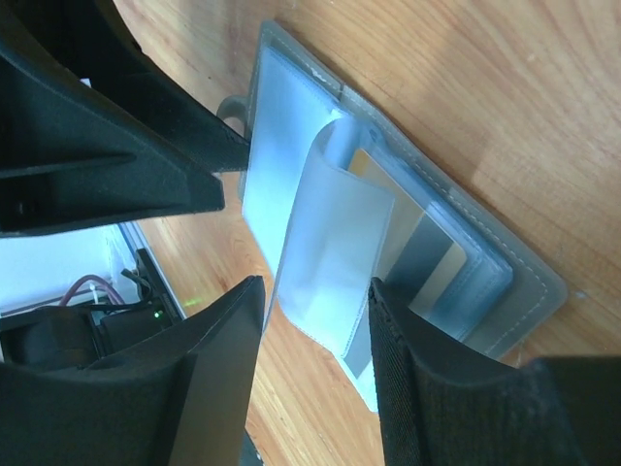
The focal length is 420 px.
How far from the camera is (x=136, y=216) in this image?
0.164 metres

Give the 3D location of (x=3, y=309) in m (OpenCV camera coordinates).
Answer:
(-0.505, 0.126, 0.704)

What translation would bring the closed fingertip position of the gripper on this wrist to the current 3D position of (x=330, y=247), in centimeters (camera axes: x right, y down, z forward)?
(0.7, -1.3, 0.7)

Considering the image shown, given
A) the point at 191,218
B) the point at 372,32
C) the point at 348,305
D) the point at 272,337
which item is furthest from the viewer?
the point at 191,218

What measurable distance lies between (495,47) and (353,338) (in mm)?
115

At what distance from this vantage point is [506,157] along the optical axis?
11.2cm

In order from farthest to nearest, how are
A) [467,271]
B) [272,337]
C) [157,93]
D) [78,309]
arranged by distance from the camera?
1. [78,309]
2. [272,337]
3. [157,93]
4. [467,271]

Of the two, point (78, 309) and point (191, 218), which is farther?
point (78, 309)

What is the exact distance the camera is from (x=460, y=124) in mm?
121

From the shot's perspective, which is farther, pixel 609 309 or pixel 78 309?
pixel 78 309

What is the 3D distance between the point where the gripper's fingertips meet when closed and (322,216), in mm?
25

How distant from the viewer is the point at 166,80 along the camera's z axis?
20.5 cm

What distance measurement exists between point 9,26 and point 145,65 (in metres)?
0.068

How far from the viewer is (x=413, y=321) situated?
0.323 ft

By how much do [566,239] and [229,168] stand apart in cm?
16.0

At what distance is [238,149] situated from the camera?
0.213 meters

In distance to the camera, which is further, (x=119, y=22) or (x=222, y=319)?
(x=119, y=22)

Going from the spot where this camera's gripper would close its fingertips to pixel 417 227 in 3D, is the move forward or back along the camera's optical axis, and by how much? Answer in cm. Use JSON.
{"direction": "back", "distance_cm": 2.0}

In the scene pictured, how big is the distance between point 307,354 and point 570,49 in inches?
7.47

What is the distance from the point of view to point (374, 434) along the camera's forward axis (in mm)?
197

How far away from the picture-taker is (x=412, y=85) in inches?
5.20

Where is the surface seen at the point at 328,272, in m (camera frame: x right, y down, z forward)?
(0.007, 0.015, 0.161)

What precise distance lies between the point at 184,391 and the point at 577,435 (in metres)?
0.057

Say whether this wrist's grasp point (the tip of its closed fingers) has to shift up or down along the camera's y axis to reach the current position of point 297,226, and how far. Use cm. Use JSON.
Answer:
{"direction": "up", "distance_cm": 2.1}

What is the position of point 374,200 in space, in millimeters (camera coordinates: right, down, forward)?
(22, -11, 140)

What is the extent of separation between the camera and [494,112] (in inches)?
4.39

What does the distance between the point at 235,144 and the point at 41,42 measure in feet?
0.299
